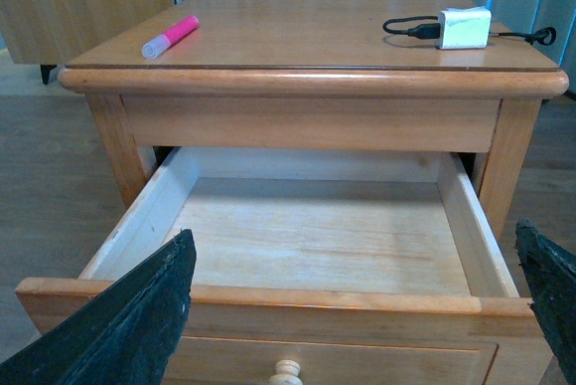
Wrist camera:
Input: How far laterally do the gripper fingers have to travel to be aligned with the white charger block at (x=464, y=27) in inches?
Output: right: 5.3
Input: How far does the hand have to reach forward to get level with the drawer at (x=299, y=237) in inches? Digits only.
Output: 10.6
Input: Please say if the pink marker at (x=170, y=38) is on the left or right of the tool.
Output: left
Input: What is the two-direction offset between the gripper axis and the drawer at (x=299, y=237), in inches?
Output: left: 1.2 and down: 9.6
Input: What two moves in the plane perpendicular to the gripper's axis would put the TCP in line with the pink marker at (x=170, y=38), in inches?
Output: left: 6.7 and down: 1.5
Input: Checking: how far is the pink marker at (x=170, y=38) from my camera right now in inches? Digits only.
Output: 16.7
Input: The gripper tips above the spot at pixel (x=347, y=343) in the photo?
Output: yes
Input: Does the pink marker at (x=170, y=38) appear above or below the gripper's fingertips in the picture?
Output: above
